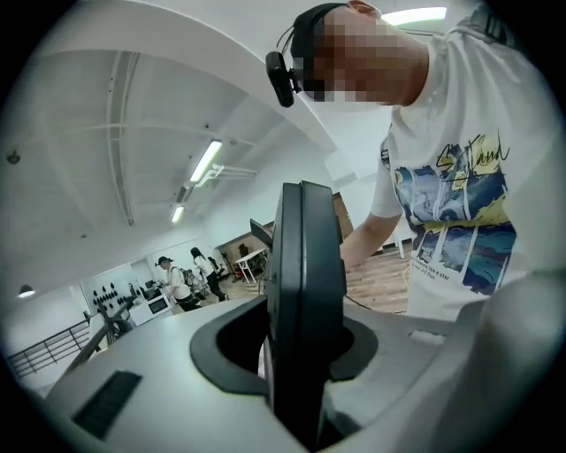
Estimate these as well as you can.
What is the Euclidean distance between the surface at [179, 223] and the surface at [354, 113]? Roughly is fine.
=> 6.6 meters
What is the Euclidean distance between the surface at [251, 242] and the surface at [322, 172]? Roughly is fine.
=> 3.0 meters
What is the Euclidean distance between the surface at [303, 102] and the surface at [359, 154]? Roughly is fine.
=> 1.6 meters
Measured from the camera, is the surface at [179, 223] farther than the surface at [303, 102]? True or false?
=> true
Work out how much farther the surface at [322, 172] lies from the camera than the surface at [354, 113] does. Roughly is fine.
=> 0.9 meters
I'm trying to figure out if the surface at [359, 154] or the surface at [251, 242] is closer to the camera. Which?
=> the surface at [359, 154]
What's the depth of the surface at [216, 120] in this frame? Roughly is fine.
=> 1.9 meters
